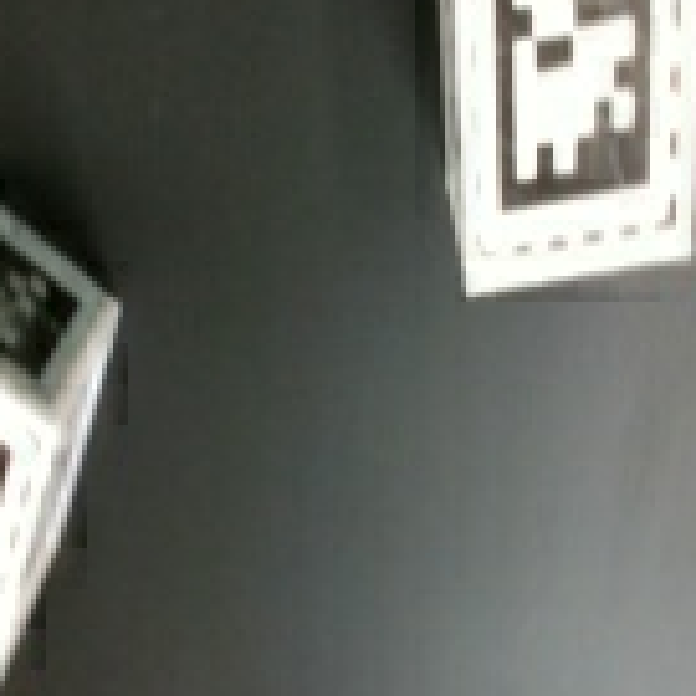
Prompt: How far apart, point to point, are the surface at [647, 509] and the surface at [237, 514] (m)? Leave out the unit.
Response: 0.077

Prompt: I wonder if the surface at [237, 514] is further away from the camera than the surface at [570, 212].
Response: yes

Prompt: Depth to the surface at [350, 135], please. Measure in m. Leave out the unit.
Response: 0.136

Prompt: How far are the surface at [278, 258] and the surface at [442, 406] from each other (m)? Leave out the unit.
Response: 0.033

